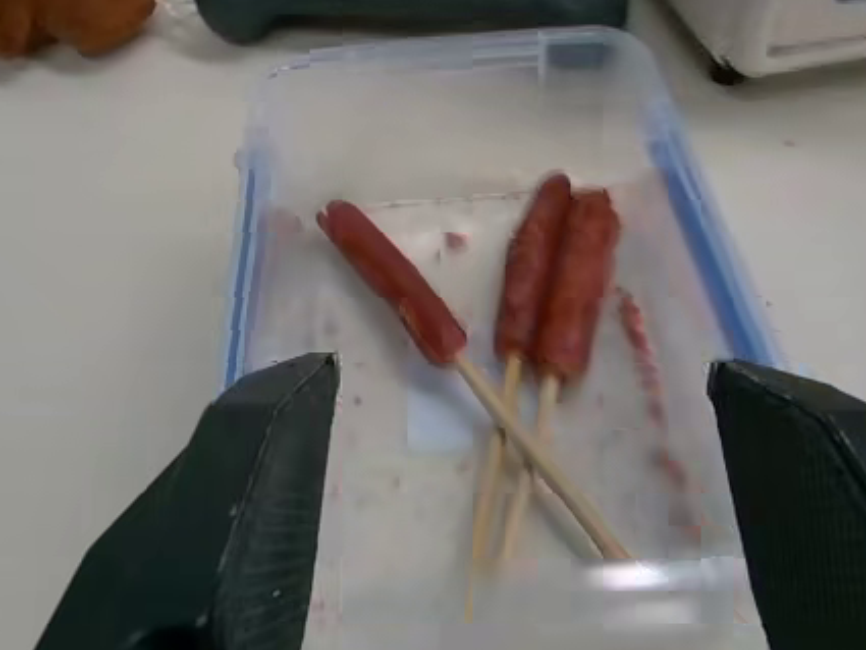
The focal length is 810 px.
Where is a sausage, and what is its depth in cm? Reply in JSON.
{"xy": [371, 253], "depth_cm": 27.6}
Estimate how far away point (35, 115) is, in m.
0.386
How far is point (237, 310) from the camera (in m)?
0.222
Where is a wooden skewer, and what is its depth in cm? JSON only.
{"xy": [534, 451], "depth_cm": 23.3}
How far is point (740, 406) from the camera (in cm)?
9.2
